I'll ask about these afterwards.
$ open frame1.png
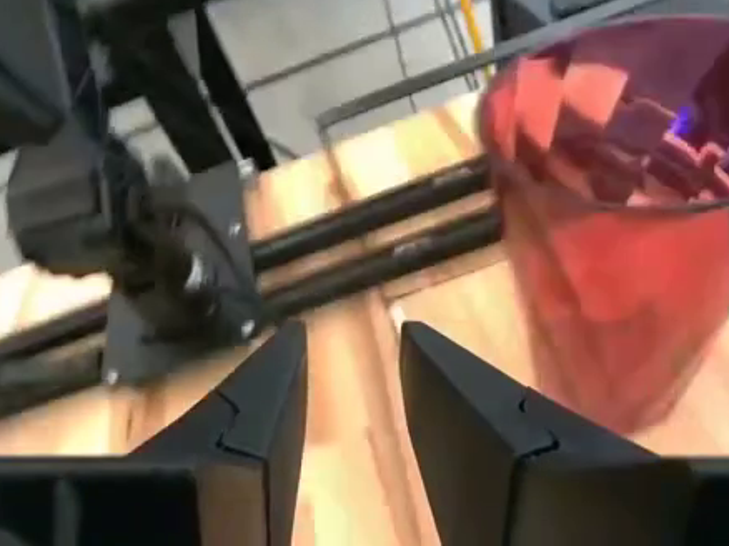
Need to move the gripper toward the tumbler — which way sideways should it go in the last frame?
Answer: Right.
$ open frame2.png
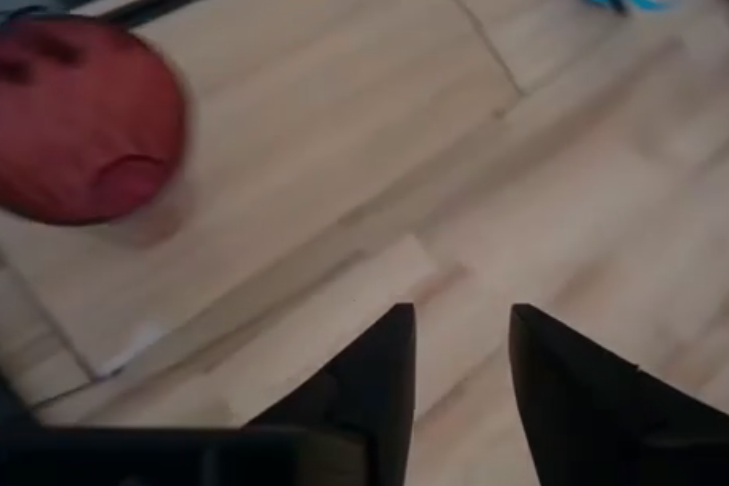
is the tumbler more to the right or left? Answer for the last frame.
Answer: Left.
